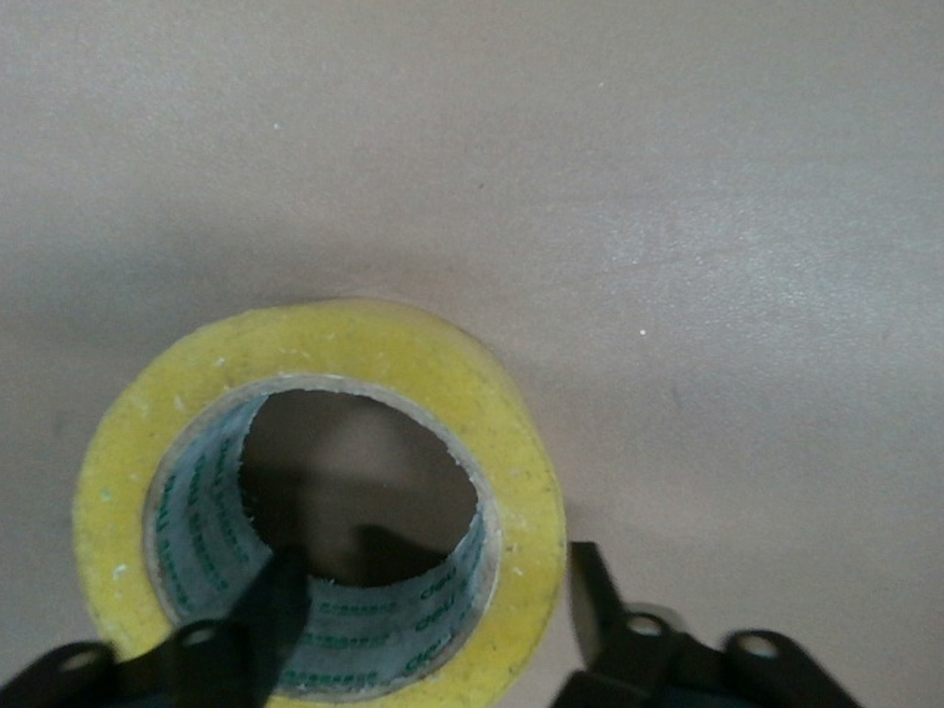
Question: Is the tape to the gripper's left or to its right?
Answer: left

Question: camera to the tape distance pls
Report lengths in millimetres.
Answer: 132 millimeters

